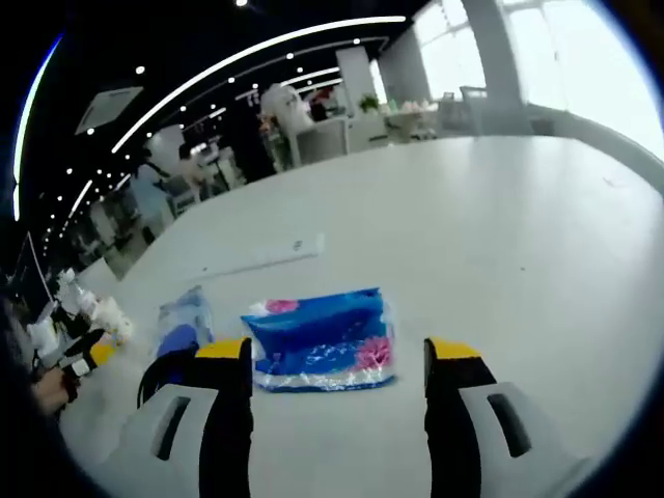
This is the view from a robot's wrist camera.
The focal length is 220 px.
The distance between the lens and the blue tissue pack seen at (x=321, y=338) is 18 centimetres.
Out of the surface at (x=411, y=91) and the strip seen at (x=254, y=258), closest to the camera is the strip seen at (x=254, y=258).
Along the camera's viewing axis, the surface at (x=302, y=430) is 13 centimetres out.
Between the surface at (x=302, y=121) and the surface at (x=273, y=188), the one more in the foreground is the surface at (x=273, y=188).
